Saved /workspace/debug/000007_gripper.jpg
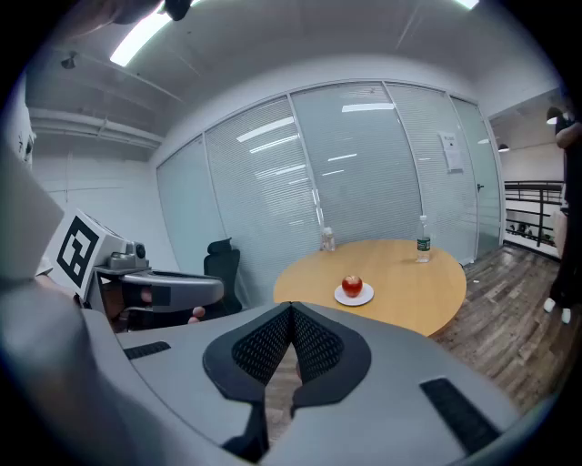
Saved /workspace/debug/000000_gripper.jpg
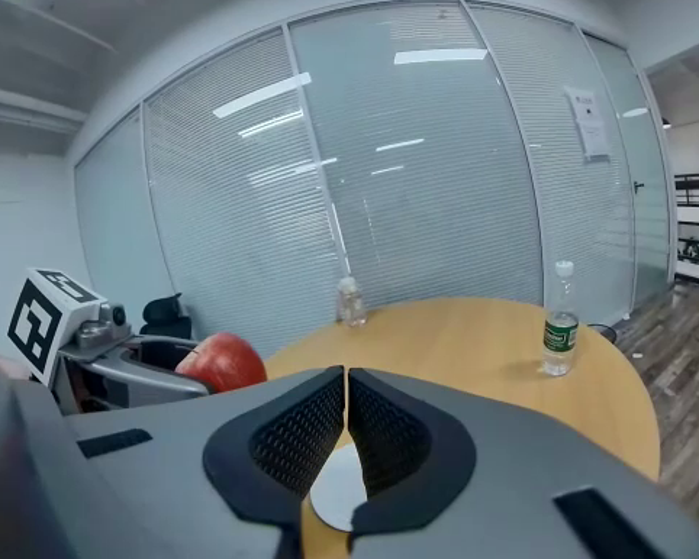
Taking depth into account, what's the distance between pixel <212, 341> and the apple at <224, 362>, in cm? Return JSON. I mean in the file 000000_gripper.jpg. {"value_cm": 2.7}
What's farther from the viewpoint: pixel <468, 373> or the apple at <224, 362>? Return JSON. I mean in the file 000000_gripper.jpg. {"value": "pixel <468, 373>"}
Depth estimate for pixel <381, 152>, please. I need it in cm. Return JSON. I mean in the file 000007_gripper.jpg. {"value_cm": 103.7}
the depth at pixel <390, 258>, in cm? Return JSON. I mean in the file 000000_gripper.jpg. {"value_cm": 99.8}
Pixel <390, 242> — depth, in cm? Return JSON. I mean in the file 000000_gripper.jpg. {"value_cm": 98.0}
